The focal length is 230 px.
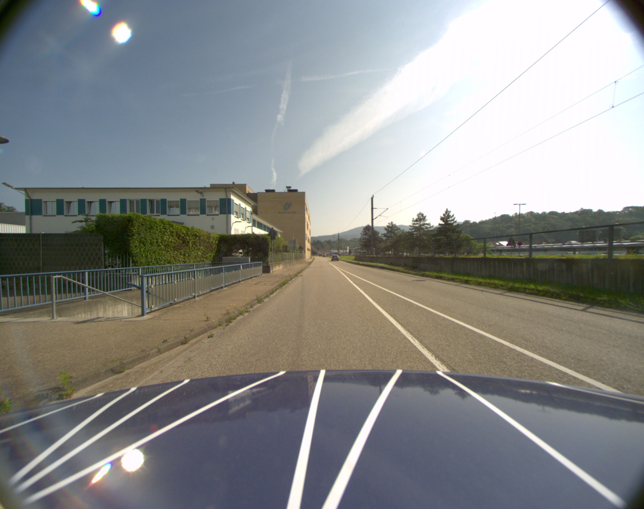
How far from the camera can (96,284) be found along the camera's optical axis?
9589mm

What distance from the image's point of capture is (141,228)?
10206mm

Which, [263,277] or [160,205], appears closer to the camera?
[263,277]

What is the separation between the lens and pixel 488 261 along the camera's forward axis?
10838 millimetres

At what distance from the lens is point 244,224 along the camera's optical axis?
1064 inches

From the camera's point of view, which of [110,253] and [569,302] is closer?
[569,302]

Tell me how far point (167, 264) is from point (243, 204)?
52.1 feet

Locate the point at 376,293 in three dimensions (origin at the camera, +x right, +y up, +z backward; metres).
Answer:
(2.24, -1.52, -9.58)

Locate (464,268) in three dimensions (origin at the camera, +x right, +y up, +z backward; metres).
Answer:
(7.86, -0.65, -12.55)

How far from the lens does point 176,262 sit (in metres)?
12.9

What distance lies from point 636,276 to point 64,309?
52.9 ft

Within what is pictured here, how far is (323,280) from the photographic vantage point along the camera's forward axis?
1486cm

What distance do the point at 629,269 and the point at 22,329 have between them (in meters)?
15.0

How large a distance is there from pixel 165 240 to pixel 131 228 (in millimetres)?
2052

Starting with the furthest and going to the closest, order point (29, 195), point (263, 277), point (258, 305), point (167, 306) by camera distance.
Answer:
point (29, 195) → point (263, 277) → point (258, 305) → point (167, 306)

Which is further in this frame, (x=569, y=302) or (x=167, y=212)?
(x=167, y=212)

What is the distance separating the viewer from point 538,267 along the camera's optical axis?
8460 mm

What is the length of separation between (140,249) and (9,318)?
466cm

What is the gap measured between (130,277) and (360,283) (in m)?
10.6

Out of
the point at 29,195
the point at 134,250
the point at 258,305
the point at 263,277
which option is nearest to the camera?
the point at 258,305

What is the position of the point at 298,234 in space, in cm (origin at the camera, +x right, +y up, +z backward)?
(-673, 595, -6113)

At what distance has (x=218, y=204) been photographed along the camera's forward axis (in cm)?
2311

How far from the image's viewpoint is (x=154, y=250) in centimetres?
1107
